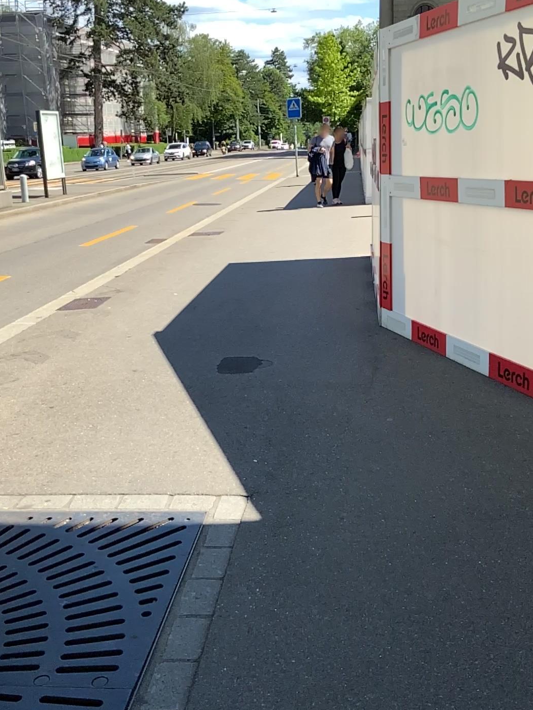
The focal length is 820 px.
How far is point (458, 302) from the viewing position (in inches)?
197

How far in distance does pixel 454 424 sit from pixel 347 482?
845 mm

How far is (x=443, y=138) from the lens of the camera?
4883 millimetres

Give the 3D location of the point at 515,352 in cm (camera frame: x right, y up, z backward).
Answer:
(137, 2, -450)

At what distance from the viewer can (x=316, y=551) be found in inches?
114

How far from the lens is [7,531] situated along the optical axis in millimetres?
3191

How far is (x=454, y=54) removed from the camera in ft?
15.1

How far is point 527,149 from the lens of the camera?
409cm

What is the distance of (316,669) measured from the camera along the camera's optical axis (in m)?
2.26

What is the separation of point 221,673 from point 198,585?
0.49 m

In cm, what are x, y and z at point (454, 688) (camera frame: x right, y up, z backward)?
(48, -85, -215)

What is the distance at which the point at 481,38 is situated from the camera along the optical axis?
171 inches

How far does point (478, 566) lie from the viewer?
2717 mm

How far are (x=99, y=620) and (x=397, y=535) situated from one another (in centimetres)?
107

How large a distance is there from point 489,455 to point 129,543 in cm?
159

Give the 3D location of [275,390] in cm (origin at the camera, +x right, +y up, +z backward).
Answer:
(5, -20, -472)
